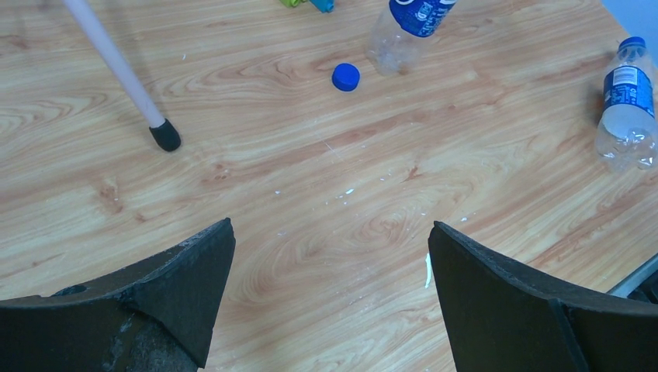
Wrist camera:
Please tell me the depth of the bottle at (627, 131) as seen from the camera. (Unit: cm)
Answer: 40 cm
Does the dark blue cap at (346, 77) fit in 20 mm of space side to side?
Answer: no
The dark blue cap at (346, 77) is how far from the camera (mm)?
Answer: 365 mm
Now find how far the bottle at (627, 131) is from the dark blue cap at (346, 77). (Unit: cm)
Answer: 34 cm
